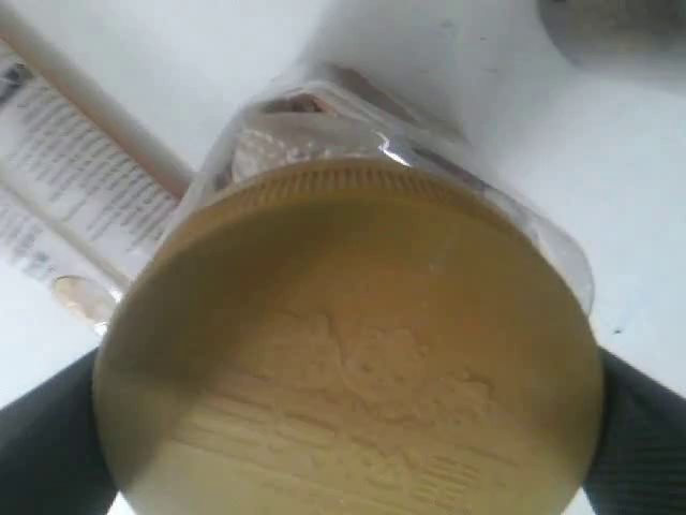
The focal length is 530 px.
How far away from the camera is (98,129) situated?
0.231 m

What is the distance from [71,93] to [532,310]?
0.727 ft

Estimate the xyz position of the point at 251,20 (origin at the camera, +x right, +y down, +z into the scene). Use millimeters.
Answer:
(-39, -91, 227)

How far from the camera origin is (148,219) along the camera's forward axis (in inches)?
9.22

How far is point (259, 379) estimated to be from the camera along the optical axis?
0.242 ft

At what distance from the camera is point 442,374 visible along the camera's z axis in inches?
2.90

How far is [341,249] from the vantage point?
2.78 inches

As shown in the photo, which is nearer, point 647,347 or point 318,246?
point 318,246

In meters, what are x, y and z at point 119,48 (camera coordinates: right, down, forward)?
(-0.098, -0.081, 0.235)

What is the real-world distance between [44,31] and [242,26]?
0.284ft

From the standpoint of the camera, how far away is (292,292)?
71 millimetres

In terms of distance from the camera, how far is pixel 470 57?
227 millimetres

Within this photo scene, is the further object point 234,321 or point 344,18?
point 344,18

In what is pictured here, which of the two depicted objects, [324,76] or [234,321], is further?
[324,76]

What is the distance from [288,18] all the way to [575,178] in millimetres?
145

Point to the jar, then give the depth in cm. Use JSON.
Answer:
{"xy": [354, 322], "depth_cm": 7.2}

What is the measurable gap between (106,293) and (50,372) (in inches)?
3.67

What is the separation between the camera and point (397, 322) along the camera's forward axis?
7.2 centimetres
